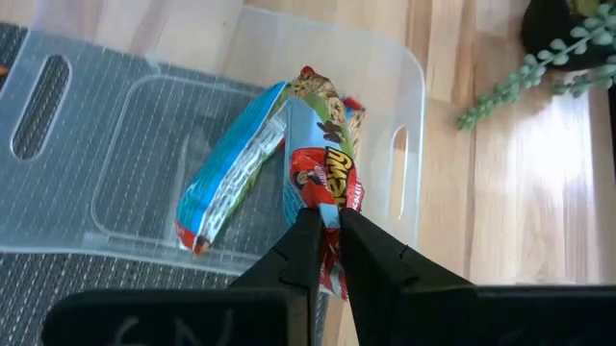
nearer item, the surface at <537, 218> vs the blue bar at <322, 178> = the blue bar at <322, 178>
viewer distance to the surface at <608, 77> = 24 centimeters
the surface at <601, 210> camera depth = 26 centimeters
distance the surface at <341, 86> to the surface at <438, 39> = 11 centimeters
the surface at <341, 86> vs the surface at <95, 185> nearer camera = the surface at <95, 185>
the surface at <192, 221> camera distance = 18 centimeters
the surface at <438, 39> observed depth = 28 centimeters
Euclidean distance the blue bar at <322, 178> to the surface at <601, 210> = 29 centimeters
